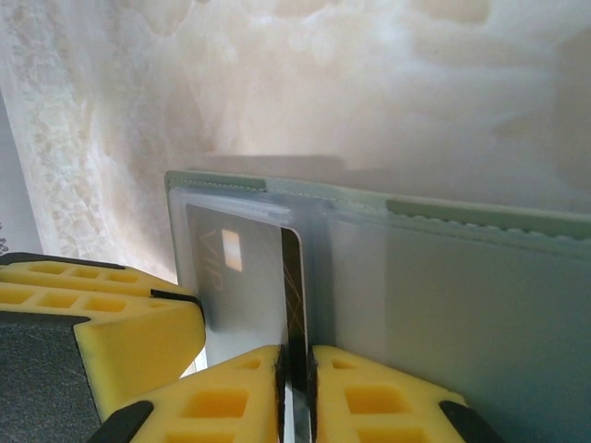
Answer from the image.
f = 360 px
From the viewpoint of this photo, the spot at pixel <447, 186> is 6.6cm away.
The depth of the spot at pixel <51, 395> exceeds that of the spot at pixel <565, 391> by 2.6cm.
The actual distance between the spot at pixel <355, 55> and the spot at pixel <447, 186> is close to 3.2cm.
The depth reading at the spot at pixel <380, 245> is 7.8cm.
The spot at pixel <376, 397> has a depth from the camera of 7.0cm.
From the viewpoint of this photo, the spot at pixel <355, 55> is 7.4cm away.
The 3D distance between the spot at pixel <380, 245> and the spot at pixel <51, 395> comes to 8.4cm.
